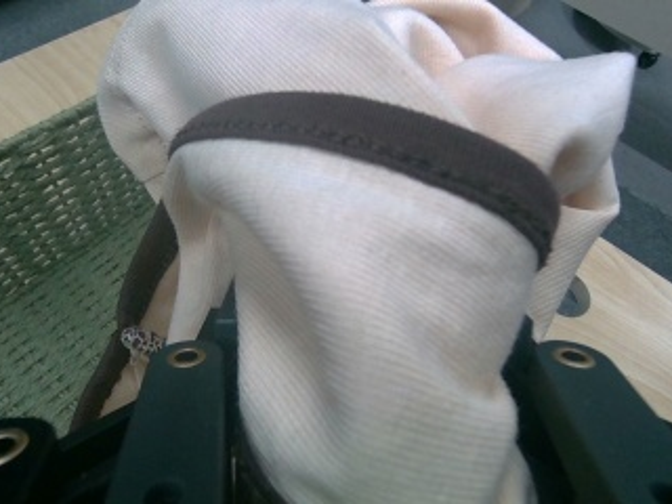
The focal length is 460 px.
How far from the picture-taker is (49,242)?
308 millimetres

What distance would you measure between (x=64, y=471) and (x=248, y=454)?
26 mm

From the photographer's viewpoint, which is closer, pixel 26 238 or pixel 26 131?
pixel 26 131

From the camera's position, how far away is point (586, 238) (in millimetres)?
105

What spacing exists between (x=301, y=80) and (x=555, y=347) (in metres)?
0.061

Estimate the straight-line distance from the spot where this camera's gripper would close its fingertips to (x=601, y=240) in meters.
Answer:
0.414

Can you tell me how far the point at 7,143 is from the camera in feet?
0.795

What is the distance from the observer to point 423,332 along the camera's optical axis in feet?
0.193

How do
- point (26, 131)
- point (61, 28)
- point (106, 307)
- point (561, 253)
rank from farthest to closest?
point (61, 28), point (106, 307), point (26, 131), point (561, 253)

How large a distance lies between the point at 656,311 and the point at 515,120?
0.429 m

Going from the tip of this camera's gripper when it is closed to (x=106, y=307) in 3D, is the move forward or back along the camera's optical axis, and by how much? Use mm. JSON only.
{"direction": "forward", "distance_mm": 207}

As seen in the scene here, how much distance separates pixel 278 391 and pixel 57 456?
0.104 feet

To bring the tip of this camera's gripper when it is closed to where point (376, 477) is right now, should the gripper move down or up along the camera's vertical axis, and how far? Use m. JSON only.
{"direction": "down", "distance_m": 0.023}

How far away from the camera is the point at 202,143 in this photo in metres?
0.069

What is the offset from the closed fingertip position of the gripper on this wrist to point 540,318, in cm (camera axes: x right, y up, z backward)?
(4.4, -0.9, 0.4)

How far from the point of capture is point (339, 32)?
2.78 inches

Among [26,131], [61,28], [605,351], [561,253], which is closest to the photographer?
[561,253]

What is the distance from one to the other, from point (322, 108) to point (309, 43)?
0.015 meters

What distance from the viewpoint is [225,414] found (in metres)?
0.062

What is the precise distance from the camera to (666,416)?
359 millimetres

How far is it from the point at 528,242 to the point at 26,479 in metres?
0.070

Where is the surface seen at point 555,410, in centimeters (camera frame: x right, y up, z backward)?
(3.1, -2.2, -6.6)

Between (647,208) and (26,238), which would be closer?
(26,238)

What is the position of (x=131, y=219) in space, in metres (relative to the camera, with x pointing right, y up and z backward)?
(-0.166, 0.026, -0.362)

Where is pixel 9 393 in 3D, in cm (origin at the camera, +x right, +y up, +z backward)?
(-20.9, -9.1, -28.1)

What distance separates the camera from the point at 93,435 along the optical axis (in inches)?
2.57

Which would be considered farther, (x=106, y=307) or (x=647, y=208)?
(x=647, y=208)
